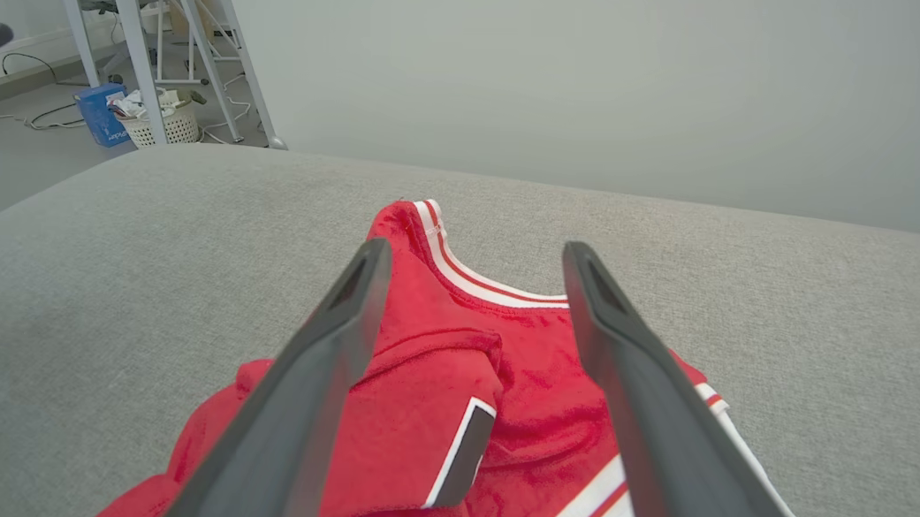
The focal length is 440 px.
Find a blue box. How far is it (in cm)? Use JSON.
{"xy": [106, 128], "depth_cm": 153.4}
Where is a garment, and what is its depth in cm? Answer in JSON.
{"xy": [475, 449], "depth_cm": 17.7}
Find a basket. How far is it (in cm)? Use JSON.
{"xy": [181, 126], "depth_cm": 144.4}
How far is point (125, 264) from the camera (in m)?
0.361
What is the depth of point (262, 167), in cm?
50.8
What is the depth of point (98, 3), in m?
2.069
